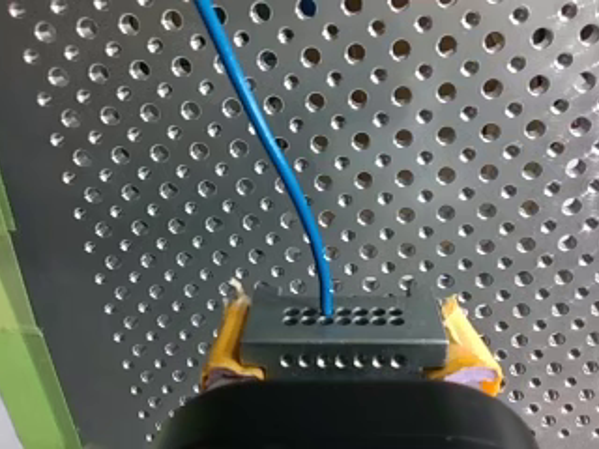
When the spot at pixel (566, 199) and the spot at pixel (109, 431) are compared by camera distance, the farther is the spot at pixel (109, 431).
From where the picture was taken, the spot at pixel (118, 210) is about 30.6 centimetres away.
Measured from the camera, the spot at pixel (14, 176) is 30.2 centimetres away.
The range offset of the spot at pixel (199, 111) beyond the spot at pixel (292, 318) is 16.2 centimetres.
